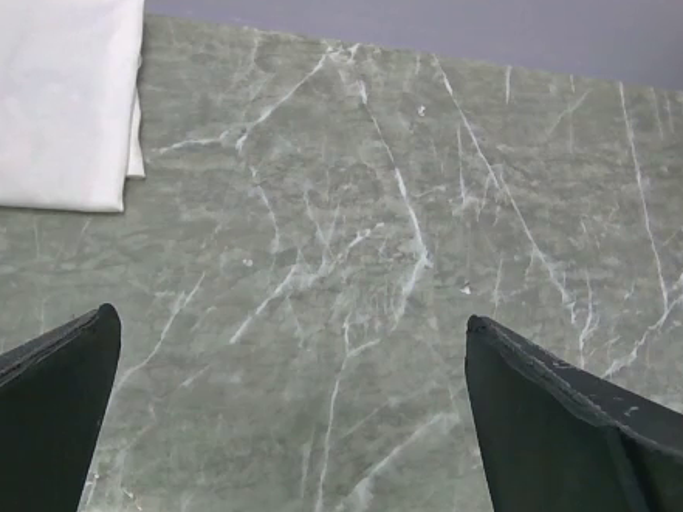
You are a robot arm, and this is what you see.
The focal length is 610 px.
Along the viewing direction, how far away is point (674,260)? 586 millimetres.
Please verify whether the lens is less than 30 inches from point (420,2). Yep.
